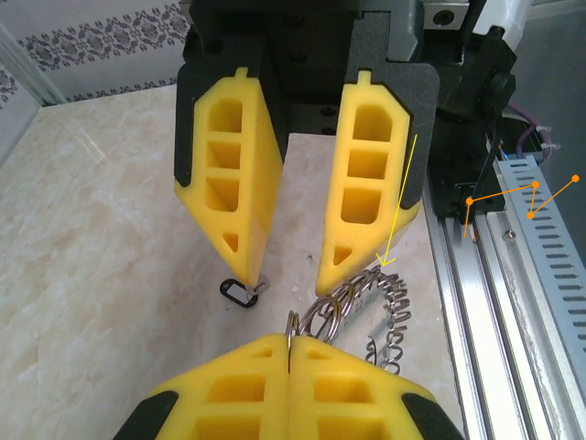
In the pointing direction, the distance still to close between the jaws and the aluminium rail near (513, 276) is 21.6 centimetres.
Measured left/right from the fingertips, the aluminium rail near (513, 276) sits 21.3 centimetres right.
